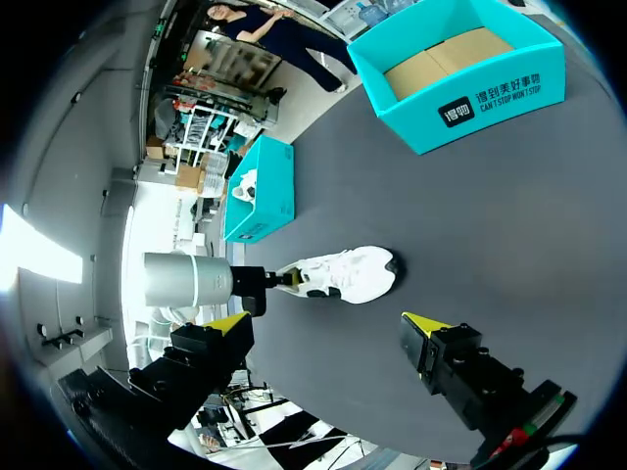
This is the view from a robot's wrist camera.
Judging by eye, the spot at (188,268) is 29.6 centimeters from the camera.
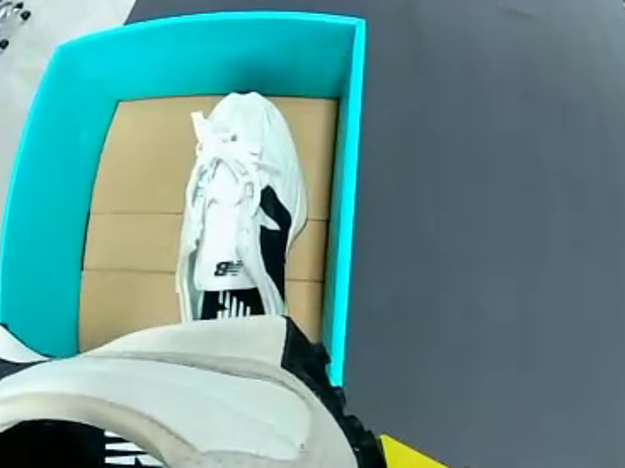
Judging by eye, the spot at (406,371) is 35.3 centimeters from the camera.
